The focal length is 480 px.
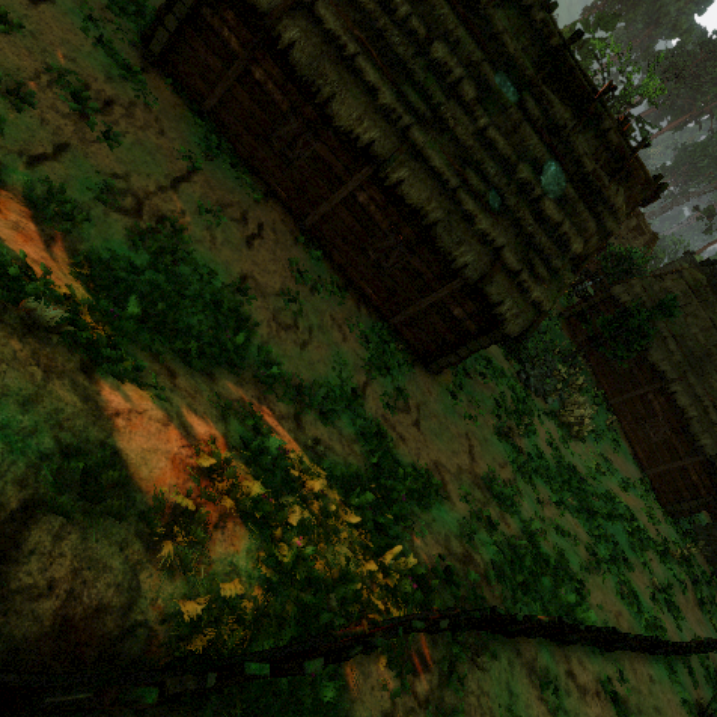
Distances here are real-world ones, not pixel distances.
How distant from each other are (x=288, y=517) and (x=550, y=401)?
782 inches

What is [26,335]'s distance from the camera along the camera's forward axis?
4.63 m

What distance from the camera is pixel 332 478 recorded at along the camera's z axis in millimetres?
8863

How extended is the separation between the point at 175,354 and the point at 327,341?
468 centimetres

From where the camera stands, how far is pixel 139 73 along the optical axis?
1110cm

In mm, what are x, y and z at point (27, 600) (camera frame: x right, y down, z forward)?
(-2392, 1734, 3478)

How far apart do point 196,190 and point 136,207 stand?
1944 millimetres

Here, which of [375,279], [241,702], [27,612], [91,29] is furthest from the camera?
[375,279]

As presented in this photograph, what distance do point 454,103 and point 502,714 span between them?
1277 cm

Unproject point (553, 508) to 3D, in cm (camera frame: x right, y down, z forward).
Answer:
(627, 479, 1628)

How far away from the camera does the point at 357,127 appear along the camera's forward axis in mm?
11418

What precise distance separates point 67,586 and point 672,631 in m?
18.1

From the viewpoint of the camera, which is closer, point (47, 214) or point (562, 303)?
point (47, 214)

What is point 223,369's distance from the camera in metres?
9.17

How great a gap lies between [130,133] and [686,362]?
28195 mm

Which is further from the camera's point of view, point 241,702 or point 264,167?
point 264,167

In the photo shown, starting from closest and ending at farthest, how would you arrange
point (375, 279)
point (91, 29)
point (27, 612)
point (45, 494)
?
point (27, 612) → point (45, 494) → point (91, 29) → point (375, 279)

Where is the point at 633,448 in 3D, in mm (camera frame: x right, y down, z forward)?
(14923, 4784, 27426)

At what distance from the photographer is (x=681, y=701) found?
543 inches

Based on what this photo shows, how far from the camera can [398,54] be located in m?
11.4

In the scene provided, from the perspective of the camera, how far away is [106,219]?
862cm

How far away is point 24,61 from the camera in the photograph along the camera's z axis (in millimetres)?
8696

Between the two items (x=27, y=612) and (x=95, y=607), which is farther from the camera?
(x=95, y=607)
